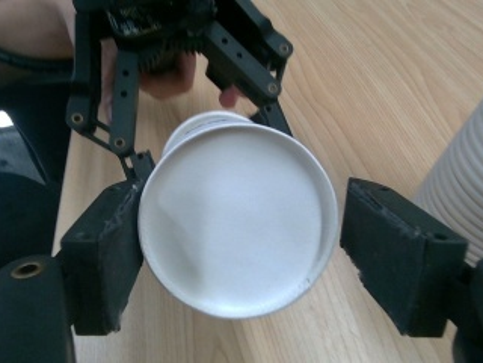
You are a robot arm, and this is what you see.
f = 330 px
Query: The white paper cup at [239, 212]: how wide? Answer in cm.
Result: 5.1cm
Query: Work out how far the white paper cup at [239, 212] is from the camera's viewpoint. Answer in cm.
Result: 8.7cm
